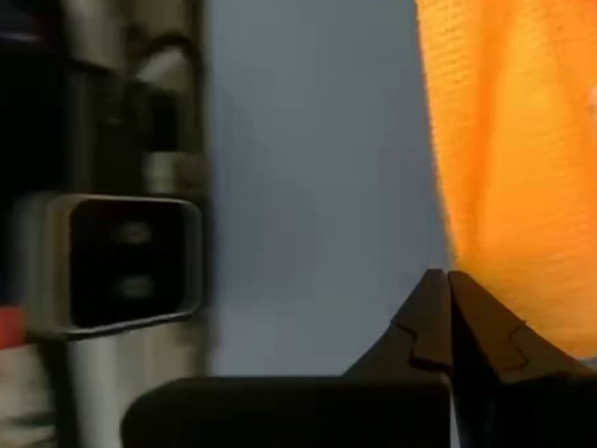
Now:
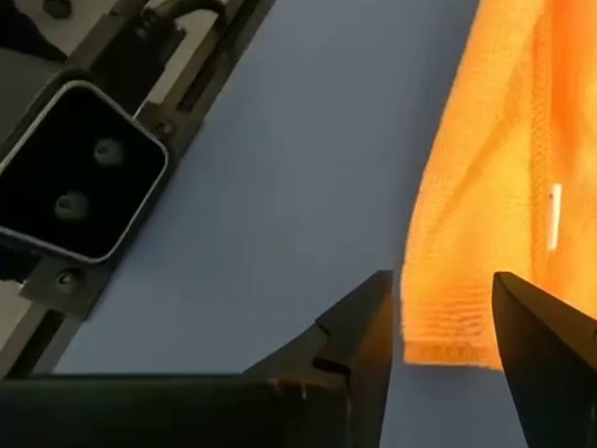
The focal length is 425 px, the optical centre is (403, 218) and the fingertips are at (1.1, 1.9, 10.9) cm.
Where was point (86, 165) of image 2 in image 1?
[122, 251]
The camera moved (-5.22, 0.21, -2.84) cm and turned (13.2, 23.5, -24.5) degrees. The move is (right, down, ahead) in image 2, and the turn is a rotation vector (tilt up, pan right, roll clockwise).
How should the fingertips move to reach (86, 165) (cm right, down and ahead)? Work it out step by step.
Same point in image 1: (122, 251)
Lens distortion: small
Corrected for the turn = (122, 251) rotated by (-13.2, -23.5, 24.5) degrees = (-258, 156)
Disparity in x = -258 − 86 = -344 px
Pixels from centre = -258 − 403 = -661 px
Depth = (focal length × move right − pixels from centre × move ahead) ÷ disparity = (425 × (-5.22) − (-661) × (-2.84)) ÷ (-344) = (-2218.5 − 1877.24) ÷ (-344) = -4095.74 ÷ (-344) = 11.9 cm
Right of the camera = (x − centre x) × depth ÷ focal length = (86 − 403) × 11.9 ÷ 425 = -8.9 cm
Down from the camera = (y − centre y) × depth ÷ focal length = (165 − 218) × 11.9 ÷ 425 = -1.5 cm
From the fingertips = (right, down, depth) − fingertips = (-8.9, -1.5, 11.9) − (1.1, 1.9, 10.9) = (-10.0, -3.4, 1.0) cm
Between the fingers? no
